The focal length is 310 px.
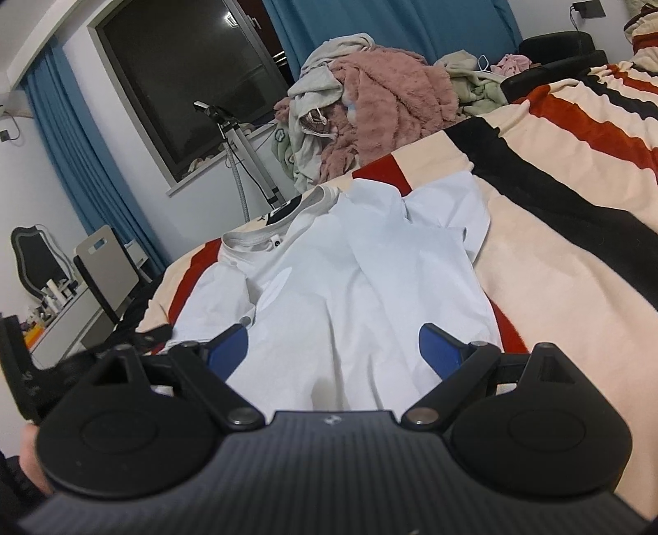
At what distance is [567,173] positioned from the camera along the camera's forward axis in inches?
12.16

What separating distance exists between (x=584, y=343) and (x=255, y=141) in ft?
5.51

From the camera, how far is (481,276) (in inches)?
10.35

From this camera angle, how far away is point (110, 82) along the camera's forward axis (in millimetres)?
1346

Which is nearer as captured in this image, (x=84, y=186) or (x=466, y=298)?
(x=466, y=298)

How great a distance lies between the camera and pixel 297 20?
124.8 cm

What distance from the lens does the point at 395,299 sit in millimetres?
260

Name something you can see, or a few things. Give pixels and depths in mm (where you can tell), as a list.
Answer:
- dark window (185, 78)
- tripod stand (247, 165): 1391 mm
- striped bed cover (555, 255): 231 mm
- chair (107, 268): 1150 mm

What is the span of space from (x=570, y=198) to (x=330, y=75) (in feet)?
3.39

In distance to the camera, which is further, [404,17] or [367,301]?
[404,17]

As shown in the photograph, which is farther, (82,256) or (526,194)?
(82,256)

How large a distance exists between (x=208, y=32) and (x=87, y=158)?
1.12m

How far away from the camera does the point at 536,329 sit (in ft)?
0.60

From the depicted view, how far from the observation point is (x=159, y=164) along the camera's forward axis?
5.396 feet

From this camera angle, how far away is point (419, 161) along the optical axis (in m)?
0.52

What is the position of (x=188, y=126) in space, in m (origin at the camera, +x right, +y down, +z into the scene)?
(-0.911, -0.800, 1.628)

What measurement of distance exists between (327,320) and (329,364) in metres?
0.06

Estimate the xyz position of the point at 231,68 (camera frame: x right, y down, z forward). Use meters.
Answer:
(-0.616, -1.115, 1.507)
